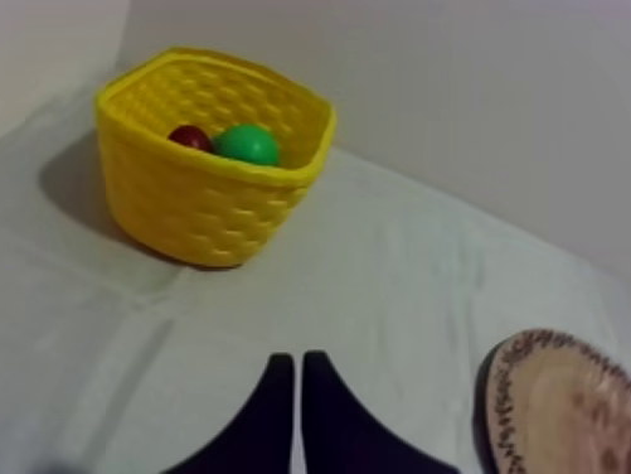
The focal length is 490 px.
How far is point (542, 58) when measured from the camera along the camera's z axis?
55.8 centimetres

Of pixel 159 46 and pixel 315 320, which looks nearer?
pixel 315 320

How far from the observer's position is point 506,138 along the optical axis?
0.624 metres

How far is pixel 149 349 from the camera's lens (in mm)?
314

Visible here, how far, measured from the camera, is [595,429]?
0.391m

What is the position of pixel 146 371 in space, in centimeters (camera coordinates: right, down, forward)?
(-11.0, 8.9, 29.9)

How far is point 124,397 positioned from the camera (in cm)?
27.7

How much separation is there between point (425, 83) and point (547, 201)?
250 millimetres

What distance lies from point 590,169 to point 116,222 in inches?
24.34

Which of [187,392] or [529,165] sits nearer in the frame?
[187,392]

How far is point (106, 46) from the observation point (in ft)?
1.984

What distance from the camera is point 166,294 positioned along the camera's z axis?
1.177 ft

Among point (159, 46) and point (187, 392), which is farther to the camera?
point (159, 46)

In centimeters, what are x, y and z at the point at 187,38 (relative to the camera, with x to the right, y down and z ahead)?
(-17.7, -28.0, 62.7)

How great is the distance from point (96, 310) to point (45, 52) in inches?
13.75

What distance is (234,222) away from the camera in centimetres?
35.2

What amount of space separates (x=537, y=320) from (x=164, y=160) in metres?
0.421
